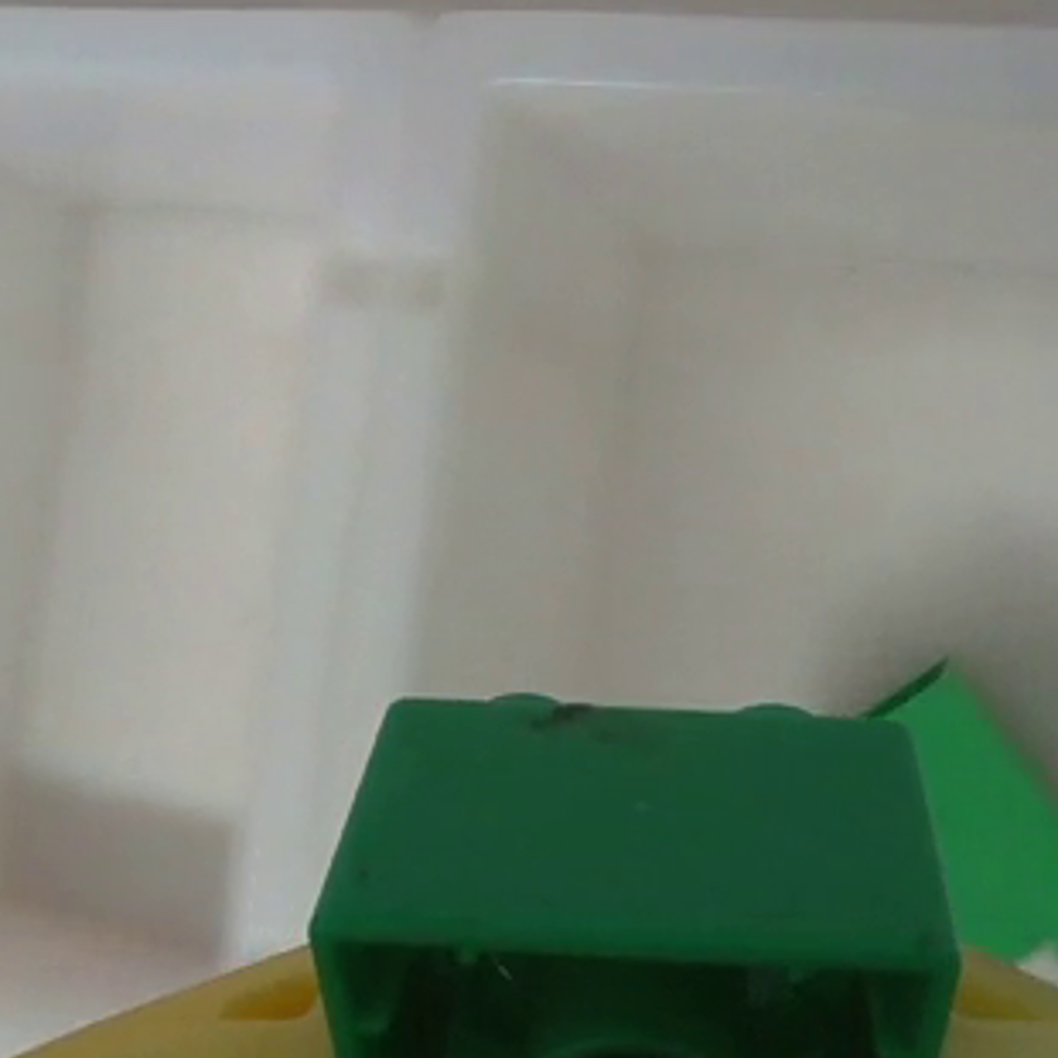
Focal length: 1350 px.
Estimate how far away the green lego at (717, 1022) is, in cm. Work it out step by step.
Physical size ≈ 3.1 cm
Endpoints: (329, 1022), (943, 1022)
Apparent size = 943 - 329 = 614 px
Depth = focal length · physical size / apparent size = 1350 · 3.1 / 614 = 6.8 cm
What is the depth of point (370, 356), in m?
0.166
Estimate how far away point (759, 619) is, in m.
0.227
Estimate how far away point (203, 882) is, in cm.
25.9
